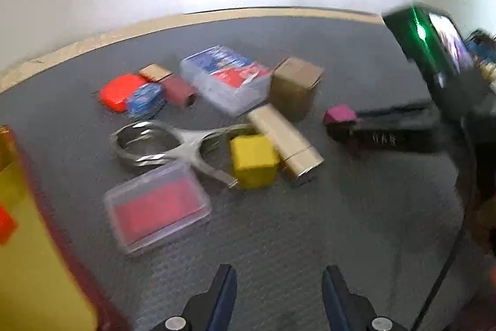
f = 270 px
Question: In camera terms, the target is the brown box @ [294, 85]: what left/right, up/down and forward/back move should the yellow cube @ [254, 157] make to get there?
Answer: Right 36 mm; up 84 mm; forward 43 mm

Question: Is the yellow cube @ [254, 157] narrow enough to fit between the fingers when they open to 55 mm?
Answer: Yes

